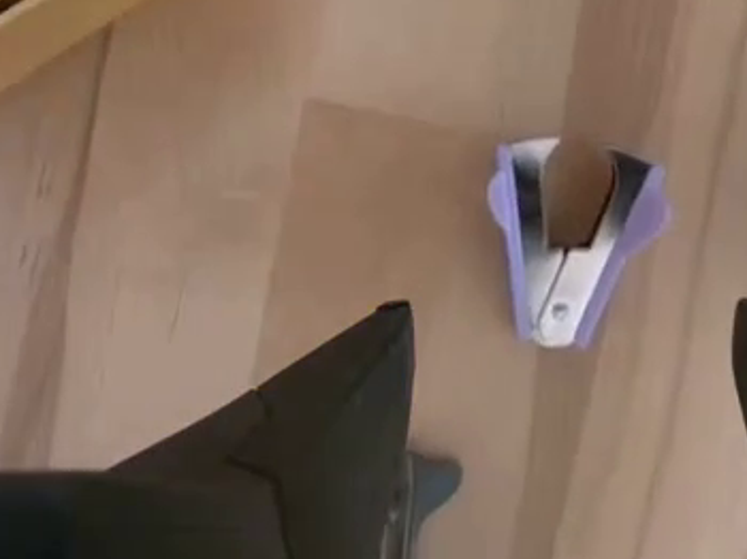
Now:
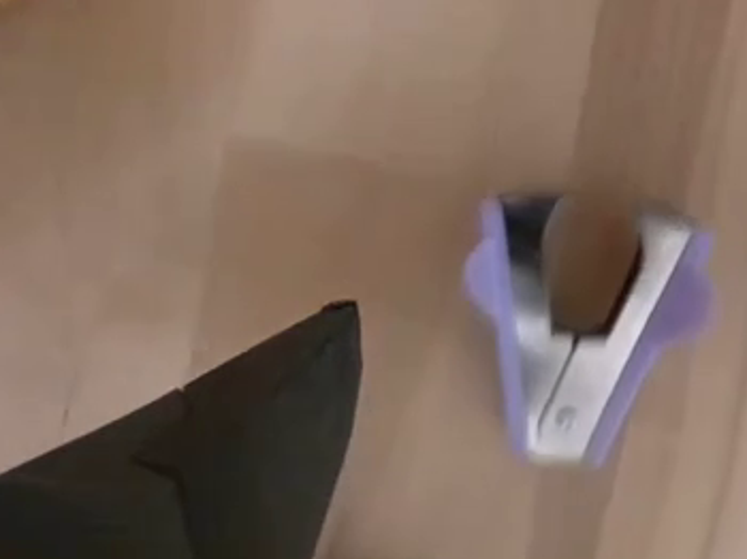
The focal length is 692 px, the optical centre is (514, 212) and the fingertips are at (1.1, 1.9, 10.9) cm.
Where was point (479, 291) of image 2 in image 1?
[494, 208]
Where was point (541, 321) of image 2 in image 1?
[540, 239]
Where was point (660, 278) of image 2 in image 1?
[628, 205]
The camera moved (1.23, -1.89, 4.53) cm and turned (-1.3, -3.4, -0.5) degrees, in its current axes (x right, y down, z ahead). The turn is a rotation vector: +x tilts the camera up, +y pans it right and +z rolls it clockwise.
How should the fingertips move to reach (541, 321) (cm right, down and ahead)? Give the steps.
In image 1: (540, 239)
Lens distortion: small
Corrected for the turn = (540, 239) rotated by (1.3, 3.4, 0.5) degrees = (581, 224)
Parallax in y = 224 − 321 = -97 px
Pixels from centre = 224 − 212 = 12 px
Depth = (focal length × move down − pixels from centre × move ahead) ÷ parallax = (692 × (-1.89) − 12 × 4.53) ÷ (-97) = (-1307.88 − 54.36) ÷ (-97) = -1362.24 ÷ (-97) = 14.0 cm
Right of the camera = (x − centre x) × depth ÷ focal length = (541 − 514) × 14.0 ÷ 692 = 0.5 cm
Down from the camera = (y − centre y) × depth ÷ focal length = (321 − 212) × 14.0 ÷ 692 = 2.2 cm
Offset = (right, down, depth) − fingertips = (0.5, 2.2, 14.0) − (1.1, 1.9, 10.9) = (-0.6, 0.3, 3.1) cm
Between the fingers? no
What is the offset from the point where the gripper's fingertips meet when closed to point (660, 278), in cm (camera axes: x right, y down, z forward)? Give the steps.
In image 1: (628, 205)
Lens distortion: small
Corrected for the turn = (628, 205) rotated by (1.3, 3.4, 0.5) degrees = (671, 190)
Parallax in y = 190 − 278 = -88 px
Pixels from centre = 190 − 212 = -22 px
Depth = (focal length × move down − pixels from centre × move ahead) ÷ parallax = (692 × (-1.89) − (-22) × 4.53) ÷ (-88) = (-1307.88 − (-99.66)) ÷ (-88) = -1208.22 ÷ (-88) = 13.7 cm
Right of the camera = (x − centre x) × depth ÷ focal length = (660 − 514) × 13.7 ÷ 692 = 2.9 cm
Down from the camera = (y − centre y) × depth ÷ focal length = (278 − 212) × 13.7 ÷ 692 = 1.3 cm
Offset = (right, down, depth) − fingertips = (2.9, 1.3, 13.7) − (1.1, 1.9, 10.9) = (1.8, -0.6, 2.8) cm
Between the fingers? no
